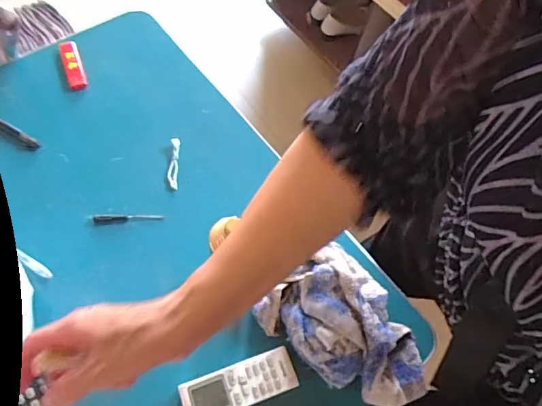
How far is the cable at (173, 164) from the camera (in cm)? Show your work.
Edges: (175, 137), (171, 190)
Actual size across the view: about 7.1 cm
Size in pixels = sqrt((175 - 171)^2 + (190 - 137)^2) = 53 px
Focal length: about 450 px
Distance = focal length * actual size / size in pixels = 450 * 7.1 / 53 = 60.3 cm
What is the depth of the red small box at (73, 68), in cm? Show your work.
Edges: (66, 41), (80, 90)
Actual size across the view: about 7.4 cm
Size in pixels = sqrt((80 - 66)^2 + (90 - 41)^2) = 51 px
Distance = focal length * actual size / size in pixels = 450 * 7.4 / 51 = 65.3 cm
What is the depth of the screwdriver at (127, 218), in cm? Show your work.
Edges: (91, 219), (162, 219)
Actual size across the view: about 9.0 cm
Size in pixels = 162 - 91 = 71 px
Distance = focal length * actual size / size in pixels = 450 * 9.0 / 71 = 57.0 cm
